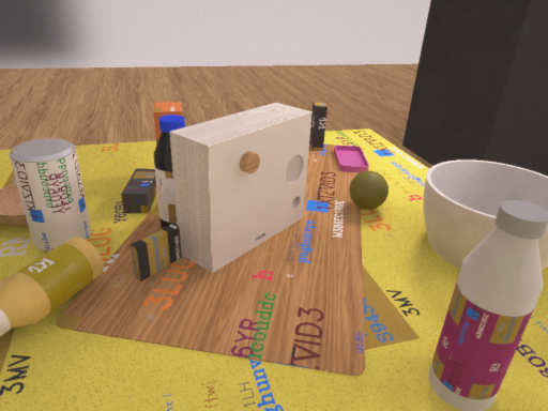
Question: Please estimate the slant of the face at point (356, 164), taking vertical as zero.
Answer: about 84 degrees

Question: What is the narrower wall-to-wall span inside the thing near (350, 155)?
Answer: about 4.9 cm

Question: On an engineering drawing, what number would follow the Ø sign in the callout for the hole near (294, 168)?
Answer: about 3.7 cm

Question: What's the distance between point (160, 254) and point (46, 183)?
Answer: about 14.4 cm

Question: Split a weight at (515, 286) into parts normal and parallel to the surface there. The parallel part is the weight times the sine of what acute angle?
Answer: about 68 degrees

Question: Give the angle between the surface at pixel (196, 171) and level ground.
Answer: about 90 degrees

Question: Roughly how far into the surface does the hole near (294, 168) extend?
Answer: about 0.5 cm

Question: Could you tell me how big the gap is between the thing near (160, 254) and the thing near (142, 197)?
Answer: about 11.3 cm

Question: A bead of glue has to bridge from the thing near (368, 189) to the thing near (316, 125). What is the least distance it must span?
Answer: about 20.4 cm

